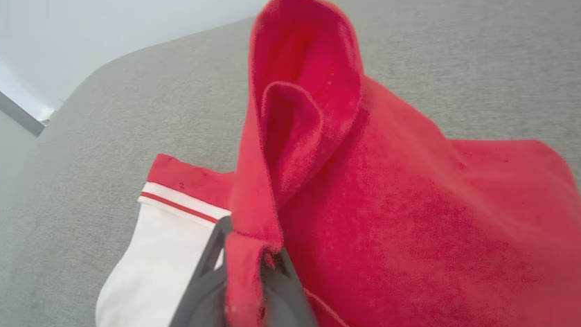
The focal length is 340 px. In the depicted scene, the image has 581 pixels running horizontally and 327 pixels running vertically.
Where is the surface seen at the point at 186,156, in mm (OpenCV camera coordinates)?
(-94, -6, 304)

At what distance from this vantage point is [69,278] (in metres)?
0.281

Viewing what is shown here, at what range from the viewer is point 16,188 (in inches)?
18.08

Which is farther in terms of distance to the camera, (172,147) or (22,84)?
(22,84)

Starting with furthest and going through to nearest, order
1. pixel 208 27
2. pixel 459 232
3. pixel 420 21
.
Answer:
pixel 208 27, pixel 420 21, pixel 459 232

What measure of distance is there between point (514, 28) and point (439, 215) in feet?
0.536

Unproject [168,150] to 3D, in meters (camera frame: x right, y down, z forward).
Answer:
(-0.117, -0.013, 0.322)

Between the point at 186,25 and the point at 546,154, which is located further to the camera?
the point at 186,25

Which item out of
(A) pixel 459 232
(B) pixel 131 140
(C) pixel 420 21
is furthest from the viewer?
(B) pixel 131 140

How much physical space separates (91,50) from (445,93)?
32.44 inches

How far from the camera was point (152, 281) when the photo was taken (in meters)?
0.210

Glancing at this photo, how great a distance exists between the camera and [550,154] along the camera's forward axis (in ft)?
0.600

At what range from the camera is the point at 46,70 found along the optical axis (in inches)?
35.63

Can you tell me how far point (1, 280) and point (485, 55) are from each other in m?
0.499

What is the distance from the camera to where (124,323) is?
198 mm

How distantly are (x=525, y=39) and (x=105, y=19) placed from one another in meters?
0.744

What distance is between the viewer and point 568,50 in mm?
221

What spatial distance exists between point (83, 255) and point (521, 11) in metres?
0.399

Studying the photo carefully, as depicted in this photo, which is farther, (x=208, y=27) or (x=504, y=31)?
(x=208, y=27)

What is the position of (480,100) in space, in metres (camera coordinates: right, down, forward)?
(0.113, -0.037, 0.220)

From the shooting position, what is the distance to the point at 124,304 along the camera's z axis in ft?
0.674

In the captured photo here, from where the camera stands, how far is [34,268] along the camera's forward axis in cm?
31.4

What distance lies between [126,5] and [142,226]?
0.590 metres
